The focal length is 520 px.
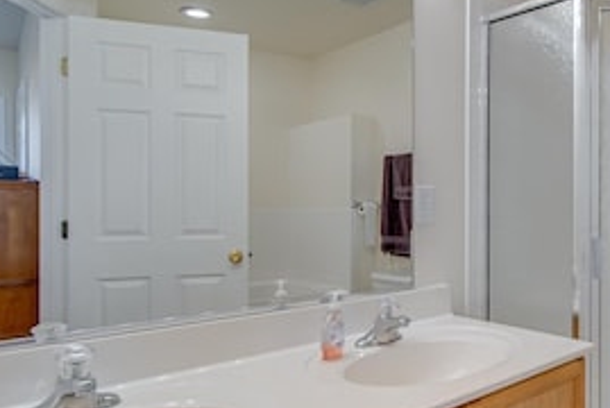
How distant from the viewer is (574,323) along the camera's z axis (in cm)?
155

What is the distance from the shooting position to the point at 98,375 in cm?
119

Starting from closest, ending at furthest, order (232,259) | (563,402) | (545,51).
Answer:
(563,402) < (232,259) < (545,51)

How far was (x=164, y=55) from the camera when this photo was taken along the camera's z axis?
1372 millimetres

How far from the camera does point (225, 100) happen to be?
1.42 metres

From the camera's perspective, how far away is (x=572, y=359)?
3.85 ft

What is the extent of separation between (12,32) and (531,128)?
1.42 metres

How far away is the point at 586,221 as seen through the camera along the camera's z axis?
5.07 ft

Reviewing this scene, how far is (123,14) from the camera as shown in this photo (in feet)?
4.41

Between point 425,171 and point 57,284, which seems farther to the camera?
point 425,171

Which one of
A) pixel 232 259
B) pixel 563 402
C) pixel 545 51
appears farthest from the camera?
pixel 545 51

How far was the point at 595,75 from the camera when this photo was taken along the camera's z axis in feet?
5.11

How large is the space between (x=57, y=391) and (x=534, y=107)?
153cm

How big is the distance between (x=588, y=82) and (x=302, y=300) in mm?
1162

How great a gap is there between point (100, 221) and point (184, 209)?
0.55 feet

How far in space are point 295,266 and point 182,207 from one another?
1.05 feet

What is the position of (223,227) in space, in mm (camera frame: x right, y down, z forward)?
(-168, 60, 1414)

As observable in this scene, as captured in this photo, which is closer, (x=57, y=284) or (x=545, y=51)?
(x=57, y=284)

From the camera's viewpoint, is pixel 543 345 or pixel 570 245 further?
pixel 570 245

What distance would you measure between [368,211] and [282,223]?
0.29m

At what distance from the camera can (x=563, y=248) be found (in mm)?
1604

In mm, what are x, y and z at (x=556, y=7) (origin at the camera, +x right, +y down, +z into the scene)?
(880, -697, 1644)

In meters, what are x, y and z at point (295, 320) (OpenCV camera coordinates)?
(0.00, 0.30, 1.41)
